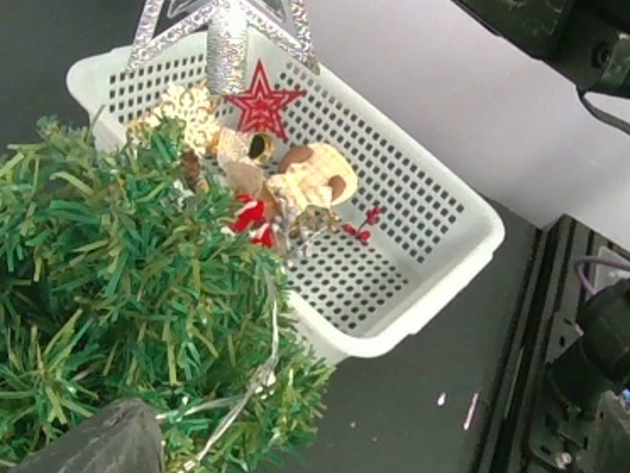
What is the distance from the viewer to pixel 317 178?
67.7 cm

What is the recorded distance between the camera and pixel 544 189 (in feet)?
2.897

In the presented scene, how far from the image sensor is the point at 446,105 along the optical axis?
878 millimetres

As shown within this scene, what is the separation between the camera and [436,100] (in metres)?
0.880

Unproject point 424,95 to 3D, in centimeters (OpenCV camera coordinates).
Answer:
(14.8, -19.0, 88.4)

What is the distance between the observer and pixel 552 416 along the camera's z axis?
24.07 inches

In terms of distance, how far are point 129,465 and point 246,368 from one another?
19.4cm

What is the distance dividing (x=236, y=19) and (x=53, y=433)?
0.146 m

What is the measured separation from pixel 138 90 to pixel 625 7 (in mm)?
504

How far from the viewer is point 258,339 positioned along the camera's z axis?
0.286 metres

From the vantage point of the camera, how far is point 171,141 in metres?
0.206

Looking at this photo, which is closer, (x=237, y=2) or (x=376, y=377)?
(x=237, y=2)

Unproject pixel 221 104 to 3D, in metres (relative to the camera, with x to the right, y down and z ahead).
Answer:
(-0.097, -0.139, 0.703)

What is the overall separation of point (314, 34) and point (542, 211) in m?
0.399

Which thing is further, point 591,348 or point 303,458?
point 591,348

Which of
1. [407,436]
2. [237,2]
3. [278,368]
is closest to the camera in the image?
[237,2]

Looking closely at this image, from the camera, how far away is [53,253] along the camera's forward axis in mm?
230

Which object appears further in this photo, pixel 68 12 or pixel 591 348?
pixel 68 12

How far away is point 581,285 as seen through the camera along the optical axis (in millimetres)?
785

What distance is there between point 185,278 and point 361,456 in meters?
0.343

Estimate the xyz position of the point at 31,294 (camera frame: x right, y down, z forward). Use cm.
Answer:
(-11.7, 2.3, 28.7)

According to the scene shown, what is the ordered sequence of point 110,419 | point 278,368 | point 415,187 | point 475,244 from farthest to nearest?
1. point 415,187
2. point 475,244
3. point 278,368
4. point 110,419

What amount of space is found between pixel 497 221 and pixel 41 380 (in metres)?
0.486
